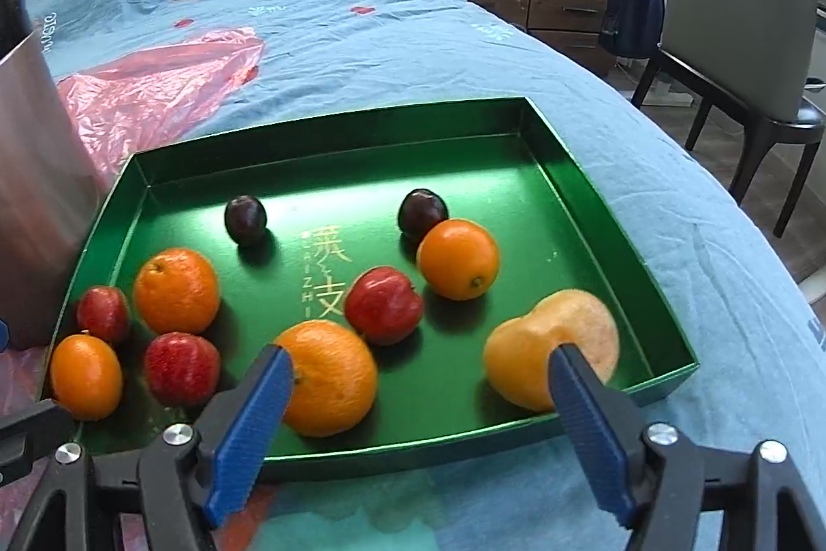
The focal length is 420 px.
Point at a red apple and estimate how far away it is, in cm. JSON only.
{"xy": [385, 308], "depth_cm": 16.9}
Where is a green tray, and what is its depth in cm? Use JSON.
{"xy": [331, 182], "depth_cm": 26.6}
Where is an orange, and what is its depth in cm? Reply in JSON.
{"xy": [331, 400], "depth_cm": 13.5}
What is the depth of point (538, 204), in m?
0.249
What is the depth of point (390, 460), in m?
0.132
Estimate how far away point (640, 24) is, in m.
1.244
